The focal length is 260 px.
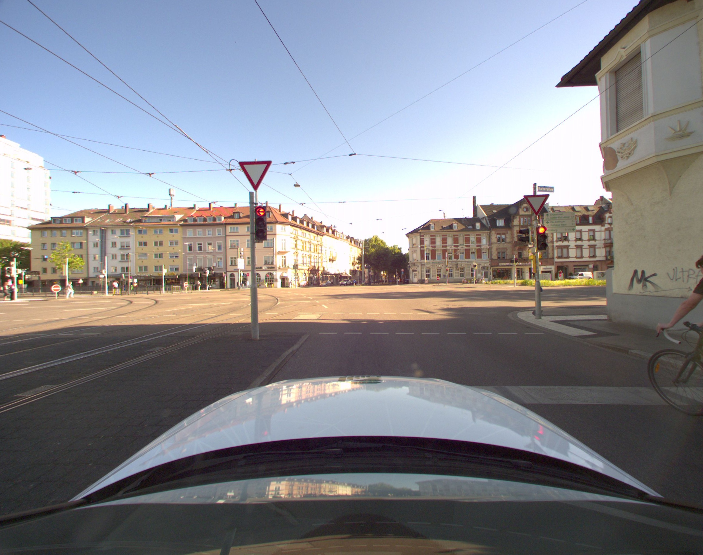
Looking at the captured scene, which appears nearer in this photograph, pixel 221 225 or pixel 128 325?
pixel 128 325

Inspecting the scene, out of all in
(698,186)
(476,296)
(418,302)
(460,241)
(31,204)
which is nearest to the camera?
(698,186)

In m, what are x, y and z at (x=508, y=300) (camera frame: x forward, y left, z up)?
(14.98, -8.68, -1.40)

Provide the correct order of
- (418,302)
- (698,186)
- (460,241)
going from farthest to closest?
(460,241)
(418,302)
(698,186)

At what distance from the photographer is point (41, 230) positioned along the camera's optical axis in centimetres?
5889

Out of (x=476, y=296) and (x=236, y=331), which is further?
(x=476, y=296)

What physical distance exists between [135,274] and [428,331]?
72.4 metres

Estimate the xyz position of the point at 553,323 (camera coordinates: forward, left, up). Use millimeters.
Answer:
(8030, -6018, -1428)

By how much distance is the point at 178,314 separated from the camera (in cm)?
1124

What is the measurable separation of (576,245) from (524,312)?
205ft

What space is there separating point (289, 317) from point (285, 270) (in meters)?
51.2

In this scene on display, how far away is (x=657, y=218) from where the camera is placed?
643 cm

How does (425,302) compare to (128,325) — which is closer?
(128,325)

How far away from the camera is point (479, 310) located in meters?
11.6

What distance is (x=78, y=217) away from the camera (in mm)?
59218

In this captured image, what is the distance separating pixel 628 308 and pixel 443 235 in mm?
52558

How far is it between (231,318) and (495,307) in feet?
37.2

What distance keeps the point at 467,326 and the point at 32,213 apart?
124974 mm

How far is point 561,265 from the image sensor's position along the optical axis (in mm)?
56864

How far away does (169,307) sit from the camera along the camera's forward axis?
47.3ft

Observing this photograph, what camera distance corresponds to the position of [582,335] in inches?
256

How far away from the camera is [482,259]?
5703cm

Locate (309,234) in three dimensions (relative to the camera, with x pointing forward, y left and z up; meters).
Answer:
(68.88, 12.43, 10.72)
